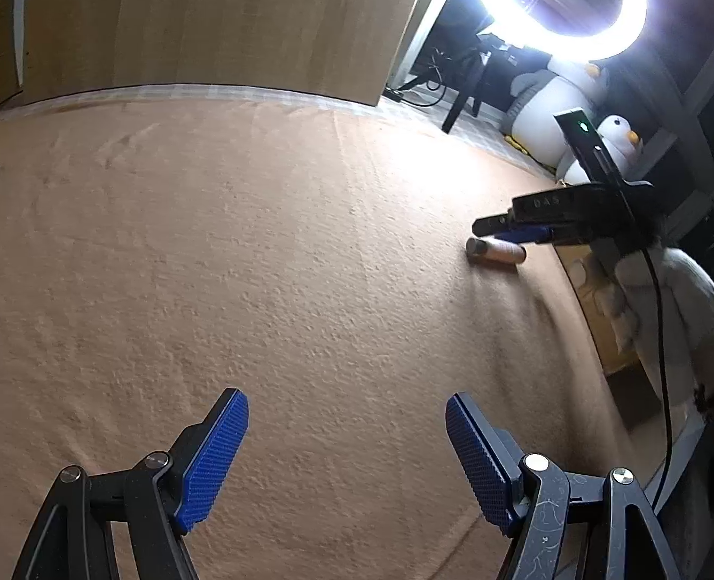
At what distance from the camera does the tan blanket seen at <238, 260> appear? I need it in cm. I'd estimate 21.6 cm.
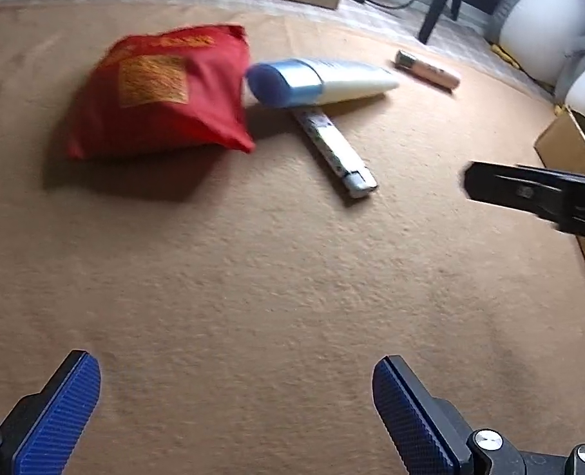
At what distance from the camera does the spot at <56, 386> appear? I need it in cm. I'd estimate 8.0 cm.
